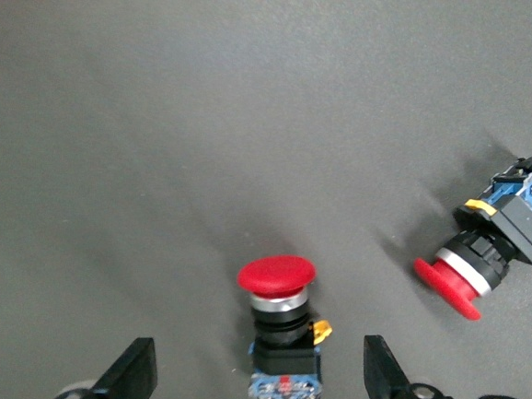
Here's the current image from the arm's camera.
Q1. Which side of the fingers is the red-capped button @ (281,342) on, and how far over? [millimeters] No need to be exact.
A1. Right 9 mm

Q2. What forward distance along the gripper's pointing direction separates the fingertips from the red-capped button @ (281,342)? [millimeters] No need to be exact.
A2. Roughly 6 mm

